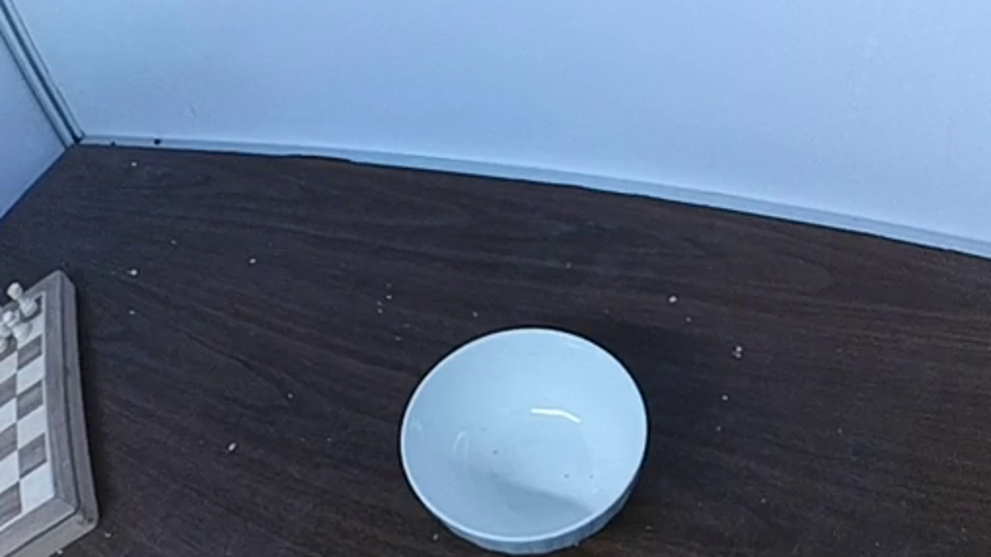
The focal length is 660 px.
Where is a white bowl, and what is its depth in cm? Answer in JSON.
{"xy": [522, 441], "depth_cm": 35.9}
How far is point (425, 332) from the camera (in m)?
0.440
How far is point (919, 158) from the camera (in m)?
0.431
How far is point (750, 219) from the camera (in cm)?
48.2
